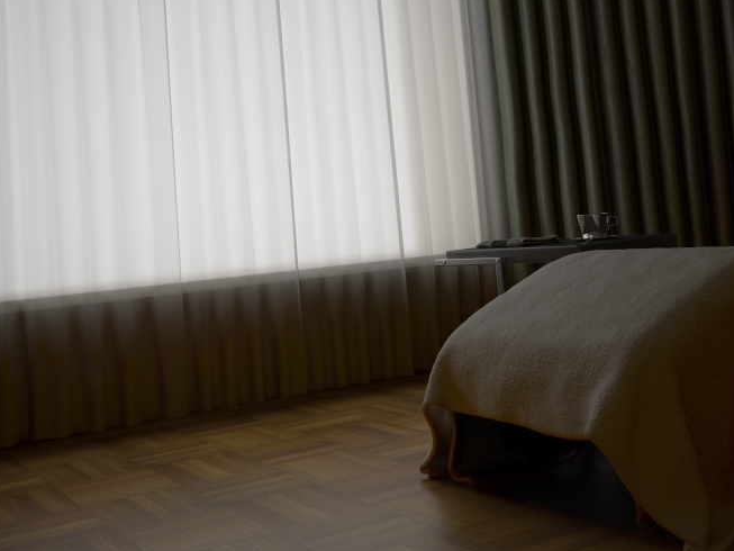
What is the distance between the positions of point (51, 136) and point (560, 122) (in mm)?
1981

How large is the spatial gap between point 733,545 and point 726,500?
0.14 meters

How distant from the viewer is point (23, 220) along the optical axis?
3093 millimetres

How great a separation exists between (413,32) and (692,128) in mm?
1152

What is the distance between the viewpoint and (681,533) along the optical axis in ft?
6.06

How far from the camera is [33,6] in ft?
10.1

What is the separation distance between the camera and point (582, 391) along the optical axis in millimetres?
1988

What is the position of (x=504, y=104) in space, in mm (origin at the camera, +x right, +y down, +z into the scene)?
(561, -702, 4046)

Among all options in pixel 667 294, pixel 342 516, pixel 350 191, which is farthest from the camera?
pixel 350 191

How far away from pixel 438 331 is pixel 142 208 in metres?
1.27

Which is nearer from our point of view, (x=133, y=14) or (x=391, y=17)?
(x=133, y=14)

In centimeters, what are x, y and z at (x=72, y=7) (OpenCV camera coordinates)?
(-96, -87, 313)

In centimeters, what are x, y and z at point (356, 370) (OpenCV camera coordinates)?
(-4, 35, 375)

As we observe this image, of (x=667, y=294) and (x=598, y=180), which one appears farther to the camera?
(x=598, y=180)

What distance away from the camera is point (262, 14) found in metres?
3.51

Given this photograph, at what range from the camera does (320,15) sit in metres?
3.66

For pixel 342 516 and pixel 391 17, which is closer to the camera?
pixel 342 516

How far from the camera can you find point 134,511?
239 cm

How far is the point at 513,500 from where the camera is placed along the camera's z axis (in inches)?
88.8

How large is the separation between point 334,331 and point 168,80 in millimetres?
1092

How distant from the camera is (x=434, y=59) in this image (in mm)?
3905

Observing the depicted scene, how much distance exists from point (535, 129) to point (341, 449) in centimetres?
172

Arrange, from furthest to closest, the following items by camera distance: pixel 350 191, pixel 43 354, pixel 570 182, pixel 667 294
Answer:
pixel 570 182, pixel 350 191, pixel 43 354, pixel 667 294
